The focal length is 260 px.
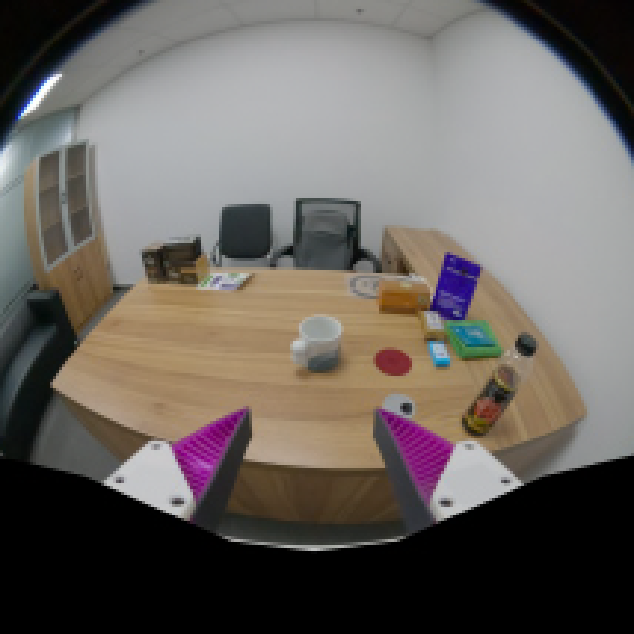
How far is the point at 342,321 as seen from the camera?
0.723 m

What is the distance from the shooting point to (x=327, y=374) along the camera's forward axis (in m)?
0.560

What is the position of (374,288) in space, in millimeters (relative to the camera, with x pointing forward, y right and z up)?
(882, 201, 98)

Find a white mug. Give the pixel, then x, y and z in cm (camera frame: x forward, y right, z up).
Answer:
(321, 342), at (51.1, 0.9, -5.0)

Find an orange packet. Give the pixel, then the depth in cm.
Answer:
[404,297], 73.1 cm

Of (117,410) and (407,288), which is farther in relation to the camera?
(407,288)

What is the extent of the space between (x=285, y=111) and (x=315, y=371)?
6.159 feet

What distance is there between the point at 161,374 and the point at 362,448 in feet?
1.562

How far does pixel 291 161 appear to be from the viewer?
5.479ft

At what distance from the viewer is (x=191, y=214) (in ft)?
6.188

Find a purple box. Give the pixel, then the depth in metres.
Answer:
[457,282], 0.685 metres

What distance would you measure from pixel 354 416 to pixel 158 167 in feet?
7.747

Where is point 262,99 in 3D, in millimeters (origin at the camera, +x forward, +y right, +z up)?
(1378, -410, 1639)

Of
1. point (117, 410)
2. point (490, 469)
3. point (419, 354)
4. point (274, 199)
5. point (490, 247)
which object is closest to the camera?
point (490, 469)

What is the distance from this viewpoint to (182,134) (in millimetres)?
1485

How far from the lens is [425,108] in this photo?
1.349 metres

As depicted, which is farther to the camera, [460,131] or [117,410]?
[460,131]

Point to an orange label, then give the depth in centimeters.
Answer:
(496,398), 35.2 centimeters

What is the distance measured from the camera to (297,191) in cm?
179.9

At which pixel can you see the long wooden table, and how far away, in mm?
(191,356), 582 mm

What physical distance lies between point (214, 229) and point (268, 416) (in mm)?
1920

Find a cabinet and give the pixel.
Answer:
[69,223]

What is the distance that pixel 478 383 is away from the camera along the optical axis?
0.526 meters
